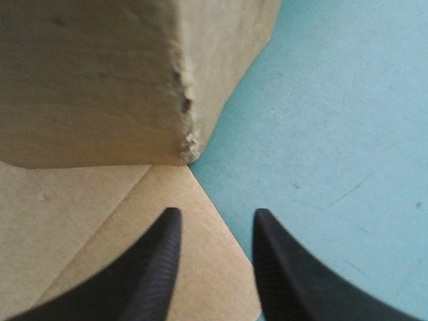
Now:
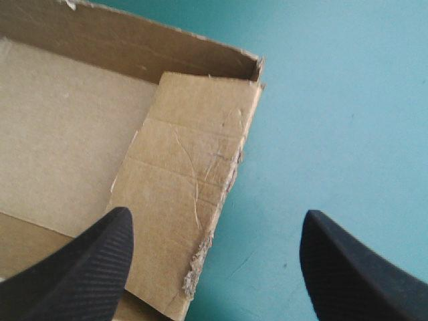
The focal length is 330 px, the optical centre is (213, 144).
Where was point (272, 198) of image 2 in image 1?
[406, 111]
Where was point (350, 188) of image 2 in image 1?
out of view
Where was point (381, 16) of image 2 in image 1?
out of view
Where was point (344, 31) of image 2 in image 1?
out of view
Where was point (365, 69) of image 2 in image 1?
out of view
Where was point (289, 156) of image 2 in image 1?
out of view
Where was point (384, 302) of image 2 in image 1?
on the gripper
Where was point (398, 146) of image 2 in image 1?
out of view
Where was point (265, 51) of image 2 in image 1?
out of view
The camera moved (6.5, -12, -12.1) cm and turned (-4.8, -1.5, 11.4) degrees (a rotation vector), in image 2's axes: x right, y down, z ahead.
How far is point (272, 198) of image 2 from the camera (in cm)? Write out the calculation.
Same point in image 1: (406, 111)
Lens distortion: small
Without the rotation = (406, 111) rotated by (4.8, 1.5, -11.4) degrees = (408, 42)
Parallax in y = 42 - 198 = -156 px
Pixels from centre = 42 - 144 = -102 px
Depth = (focal length * move down - pixels from centre * move ahead) / parallax = (330 * (-12) - (-102) * (-12.1)) / (-156) = (-3960 - 1234.2) / (-156) = -5194.2 / (-156) = 33.3 cm
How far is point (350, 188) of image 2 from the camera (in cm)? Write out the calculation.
Same point in image 1: out of view, so can't triangulate
Depth ~ 33.8 cm
